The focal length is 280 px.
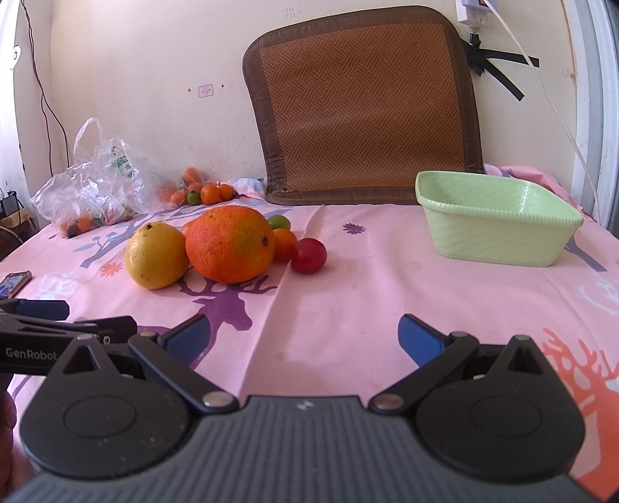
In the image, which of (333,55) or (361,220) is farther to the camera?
(333,55)

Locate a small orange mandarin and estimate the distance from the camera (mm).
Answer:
(284, 244), 250 mm

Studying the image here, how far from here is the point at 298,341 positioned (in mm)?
174

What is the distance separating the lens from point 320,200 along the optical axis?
0.44 m

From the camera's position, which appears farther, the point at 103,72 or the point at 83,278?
the point at 103,72

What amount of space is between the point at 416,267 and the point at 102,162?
1.938 feet

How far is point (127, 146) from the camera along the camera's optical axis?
0.50m

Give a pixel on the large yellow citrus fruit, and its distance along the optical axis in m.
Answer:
(157, 255), 0.225 m

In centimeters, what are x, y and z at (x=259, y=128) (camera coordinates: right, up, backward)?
(-7.9, 22.2, -49.9)

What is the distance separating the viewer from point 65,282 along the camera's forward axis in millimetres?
263

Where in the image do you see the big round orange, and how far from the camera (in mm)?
(229, 245), 206 mm

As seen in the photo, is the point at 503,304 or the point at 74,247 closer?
the point at 503,304

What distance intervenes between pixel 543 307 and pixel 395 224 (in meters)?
0.20

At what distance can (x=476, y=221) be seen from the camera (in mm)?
207

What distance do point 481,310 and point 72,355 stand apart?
0.740 ft

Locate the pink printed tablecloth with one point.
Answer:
[348,294]

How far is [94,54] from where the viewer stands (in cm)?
47.5

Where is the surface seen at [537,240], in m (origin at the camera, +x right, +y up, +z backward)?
(0.208, 0.007, -0.192)

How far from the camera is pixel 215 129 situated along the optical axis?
1.723ft

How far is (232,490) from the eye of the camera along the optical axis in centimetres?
3.2
